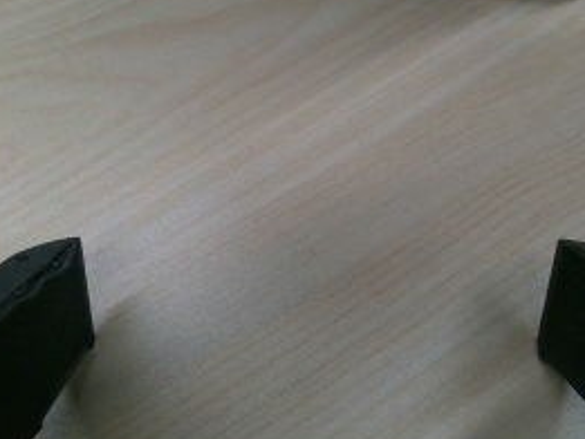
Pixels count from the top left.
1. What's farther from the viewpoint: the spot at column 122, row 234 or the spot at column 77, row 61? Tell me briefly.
My answer is the spot at column 77, row 61.
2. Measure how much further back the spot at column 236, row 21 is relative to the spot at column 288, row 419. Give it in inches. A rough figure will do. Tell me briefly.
The spot at column 236, row 21 is 2 in farther back.
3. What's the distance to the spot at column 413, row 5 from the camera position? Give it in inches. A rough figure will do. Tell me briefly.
Roughly 6 in.
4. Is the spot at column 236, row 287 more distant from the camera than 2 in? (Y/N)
Y
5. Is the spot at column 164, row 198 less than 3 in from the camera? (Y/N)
N
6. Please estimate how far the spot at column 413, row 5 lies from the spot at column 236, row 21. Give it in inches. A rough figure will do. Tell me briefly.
~2 in
